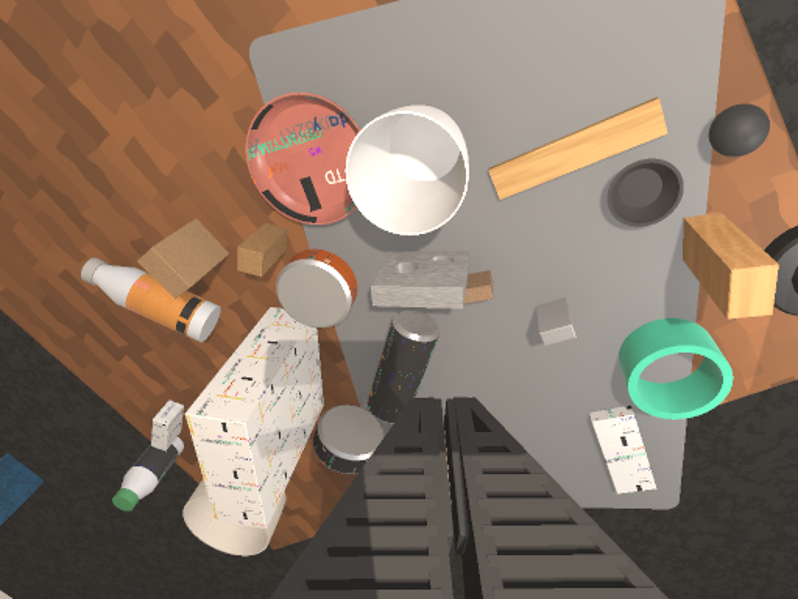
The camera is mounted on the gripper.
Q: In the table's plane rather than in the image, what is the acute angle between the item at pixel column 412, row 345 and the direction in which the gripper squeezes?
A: 75 deg
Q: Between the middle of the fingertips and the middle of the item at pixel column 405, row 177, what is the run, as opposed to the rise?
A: 6.3 centimeters
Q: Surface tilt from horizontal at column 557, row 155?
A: 0 deg
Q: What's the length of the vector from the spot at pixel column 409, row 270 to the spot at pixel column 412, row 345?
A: 7.9 centimeters
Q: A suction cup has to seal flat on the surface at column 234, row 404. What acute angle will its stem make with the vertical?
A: 90 deg
